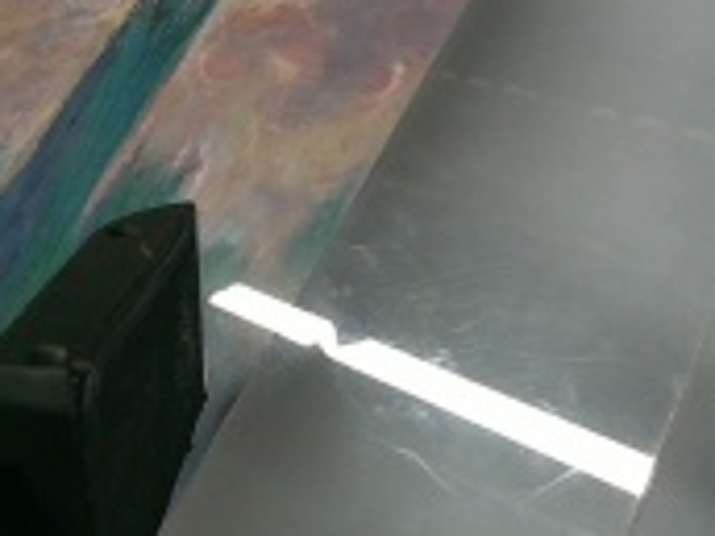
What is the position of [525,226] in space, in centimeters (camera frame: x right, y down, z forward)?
(2.8, -0.7, 14.7)

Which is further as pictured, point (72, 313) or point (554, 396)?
point (554, 396)

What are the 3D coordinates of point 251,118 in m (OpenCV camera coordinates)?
(-0.015, -0.022, 0.129)

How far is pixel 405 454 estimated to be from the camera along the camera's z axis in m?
0.145

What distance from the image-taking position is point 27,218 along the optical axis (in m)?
0.135

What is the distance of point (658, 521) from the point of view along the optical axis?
5.00 inches

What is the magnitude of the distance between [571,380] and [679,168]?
3.7cm

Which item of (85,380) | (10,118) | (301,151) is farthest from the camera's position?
(10,118)

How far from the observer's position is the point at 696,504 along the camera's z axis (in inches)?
4.94

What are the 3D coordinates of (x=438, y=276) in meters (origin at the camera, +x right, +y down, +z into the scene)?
(0.014, 0.001, 0.151)

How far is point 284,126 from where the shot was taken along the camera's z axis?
4.98 inches

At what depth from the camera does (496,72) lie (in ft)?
0.517

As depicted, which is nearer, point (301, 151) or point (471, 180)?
point (301, 151)

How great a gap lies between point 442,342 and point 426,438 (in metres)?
0.015

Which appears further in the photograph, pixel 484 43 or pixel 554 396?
pixel 484 43

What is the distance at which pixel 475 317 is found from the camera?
0.146 metres

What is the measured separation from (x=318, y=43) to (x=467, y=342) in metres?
0.053

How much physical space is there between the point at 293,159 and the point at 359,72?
16 mm

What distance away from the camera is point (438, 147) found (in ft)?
0.518

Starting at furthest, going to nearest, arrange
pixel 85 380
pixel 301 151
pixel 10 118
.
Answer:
1. pixel 10 118
2. pixel 301 151
3. pixel 85 380

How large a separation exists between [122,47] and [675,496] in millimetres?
109

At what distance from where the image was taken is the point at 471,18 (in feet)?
0.535
